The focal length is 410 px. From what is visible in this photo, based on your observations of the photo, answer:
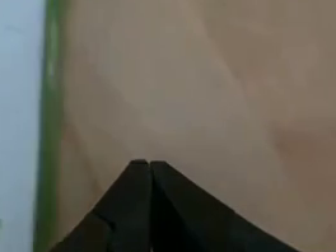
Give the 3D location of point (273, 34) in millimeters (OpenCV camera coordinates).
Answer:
(28, -25, 117)

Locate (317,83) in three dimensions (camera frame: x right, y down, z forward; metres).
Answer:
(0.039, -0.011, 0.116)

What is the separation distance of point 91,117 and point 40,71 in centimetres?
1.9

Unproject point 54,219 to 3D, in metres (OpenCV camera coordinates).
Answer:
(-0.030, 0.025, 0.107)

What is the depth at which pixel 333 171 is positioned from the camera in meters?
0.112

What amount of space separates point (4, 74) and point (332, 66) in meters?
0.088

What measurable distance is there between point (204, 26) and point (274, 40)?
1.9 centimetres

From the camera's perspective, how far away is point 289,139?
0.113 metres

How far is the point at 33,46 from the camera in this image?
0.106 metres

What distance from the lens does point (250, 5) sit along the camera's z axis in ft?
0.389

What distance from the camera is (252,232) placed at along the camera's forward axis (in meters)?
0.071

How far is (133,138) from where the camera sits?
11.1 centimetres

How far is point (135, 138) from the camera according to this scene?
11.1cm

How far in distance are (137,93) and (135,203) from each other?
41 millimetres

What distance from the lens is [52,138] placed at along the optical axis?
0.110 metres

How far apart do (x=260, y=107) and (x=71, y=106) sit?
5.1 centimetres

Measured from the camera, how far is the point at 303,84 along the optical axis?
0.115m

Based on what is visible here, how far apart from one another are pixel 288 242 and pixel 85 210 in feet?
0.168
